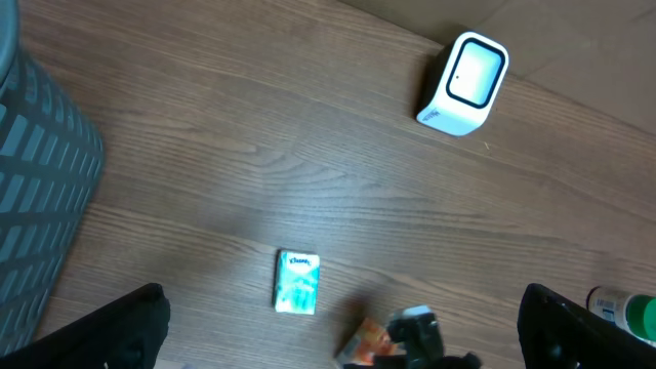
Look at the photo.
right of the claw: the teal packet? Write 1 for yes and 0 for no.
0

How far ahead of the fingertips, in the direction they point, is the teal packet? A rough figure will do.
Approximately 10 inches.

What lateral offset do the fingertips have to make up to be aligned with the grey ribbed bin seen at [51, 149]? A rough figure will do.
For the grey ribbed bin: 8 inches left.

